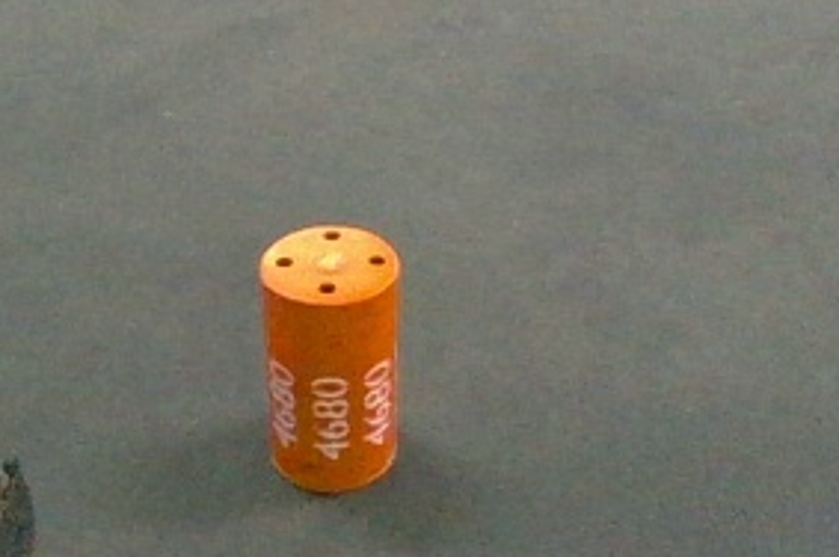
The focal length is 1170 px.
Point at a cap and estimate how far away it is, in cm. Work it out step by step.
Position in the image: (333, 359)
Edge pixels: (330, 226), (330, 493)
Apparent span = 493 − 226 = 267 px
Real span ≈ 9.1 cm
Depth = focal length × real span ÷ apparent span = 1170 × 9.1 ÷ 267 = 39.9 cm
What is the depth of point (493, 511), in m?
0.40
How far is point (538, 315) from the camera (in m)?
0.50
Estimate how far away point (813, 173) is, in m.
0.62
